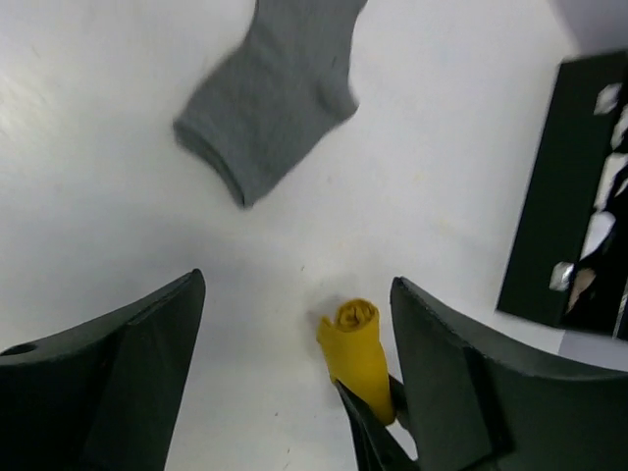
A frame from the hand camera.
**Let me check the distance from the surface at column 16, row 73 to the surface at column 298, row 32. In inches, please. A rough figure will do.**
About 7 inches

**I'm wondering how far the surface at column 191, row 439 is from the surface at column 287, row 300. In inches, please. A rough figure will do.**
About 5 inches

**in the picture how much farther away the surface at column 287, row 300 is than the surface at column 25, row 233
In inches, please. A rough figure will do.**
About 4 inches

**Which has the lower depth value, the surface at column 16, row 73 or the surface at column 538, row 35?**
The surface at column 16, row 73

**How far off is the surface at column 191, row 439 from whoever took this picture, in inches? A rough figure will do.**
About 11 inches

